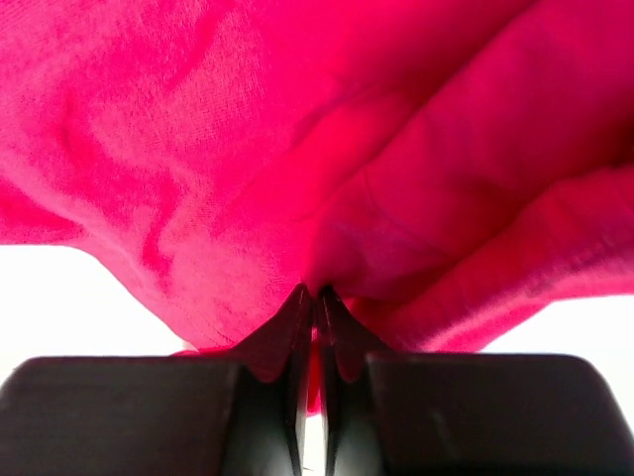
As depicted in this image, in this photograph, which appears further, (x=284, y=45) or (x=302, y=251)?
(x=302, y=251)

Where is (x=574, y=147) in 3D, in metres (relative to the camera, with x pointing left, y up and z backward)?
(-0.057, 0.019, -0.084)

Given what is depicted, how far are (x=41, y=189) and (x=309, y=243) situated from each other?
8.2 cm

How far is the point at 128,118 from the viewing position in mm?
100

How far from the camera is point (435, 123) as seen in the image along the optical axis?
8.8 centimetres

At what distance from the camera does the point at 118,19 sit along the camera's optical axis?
0.081 meters

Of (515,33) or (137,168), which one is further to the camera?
(137,168)

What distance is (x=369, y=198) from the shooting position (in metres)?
0.103

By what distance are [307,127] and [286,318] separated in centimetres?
5.0

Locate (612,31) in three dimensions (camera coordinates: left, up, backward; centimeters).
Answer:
(-5.3, 3.6, -6.9)

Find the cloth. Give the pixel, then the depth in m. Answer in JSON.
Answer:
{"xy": [327, 169], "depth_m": 0.106}

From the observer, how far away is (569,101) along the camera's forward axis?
7.8 centimetres

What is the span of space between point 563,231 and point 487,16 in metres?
0.049

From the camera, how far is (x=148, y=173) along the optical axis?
0.113 meters

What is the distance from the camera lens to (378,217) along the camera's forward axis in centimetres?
10.5

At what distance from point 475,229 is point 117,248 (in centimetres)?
11.9

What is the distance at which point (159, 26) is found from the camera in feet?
0.266

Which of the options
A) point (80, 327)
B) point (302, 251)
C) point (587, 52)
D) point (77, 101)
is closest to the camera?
point (587, 52)
